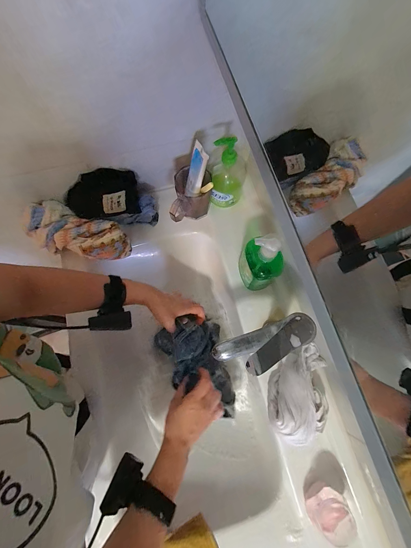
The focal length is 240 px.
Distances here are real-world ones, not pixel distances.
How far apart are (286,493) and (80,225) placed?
64.3cm

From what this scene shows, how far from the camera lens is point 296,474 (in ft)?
1.36

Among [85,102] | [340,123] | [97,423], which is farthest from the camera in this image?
[340,123]

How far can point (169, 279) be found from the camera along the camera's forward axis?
2.045 feet

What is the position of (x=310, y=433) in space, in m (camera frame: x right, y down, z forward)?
(0.170, 0.258, 0.381)

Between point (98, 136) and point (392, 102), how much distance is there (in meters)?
0.62

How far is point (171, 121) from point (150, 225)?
0.721 ft

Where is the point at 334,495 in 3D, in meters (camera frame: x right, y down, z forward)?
(0.204, 0.350, 0.372)

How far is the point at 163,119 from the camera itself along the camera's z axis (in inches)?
16.44

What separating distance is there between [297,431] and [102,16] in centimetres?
63.1

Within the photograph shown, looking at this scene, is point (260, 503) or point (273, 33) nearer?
point (273, 33)

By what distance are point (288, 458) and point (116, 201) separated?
1.901 feet

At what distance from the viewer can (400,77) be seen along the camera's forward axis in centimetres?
46.2

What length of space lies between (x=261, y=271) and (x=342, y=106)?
398mm

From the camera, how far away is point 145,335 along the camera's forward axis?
23.07 inches

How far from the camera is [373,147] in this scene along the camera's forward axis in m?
0.63

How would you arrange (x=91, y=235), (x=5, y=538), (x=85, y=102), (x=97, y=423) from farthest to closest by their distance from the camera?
(x=91, y=235)
(x=97, y=423)
(x=85, y=102)
(x=5, y=538)

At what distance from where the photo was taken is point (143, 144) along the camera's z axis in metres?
0.45

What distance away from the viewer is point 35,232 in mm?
491

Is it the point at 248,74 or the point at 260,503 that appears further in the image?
the point at 260,503

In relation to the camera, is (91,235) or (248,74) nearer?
(248,74)

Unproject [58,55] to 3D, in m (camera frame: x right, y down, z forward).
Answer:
(-0.185, -0.276, 0.298)

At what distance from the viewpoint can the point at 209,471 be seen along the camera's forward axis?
48.3 centimetres
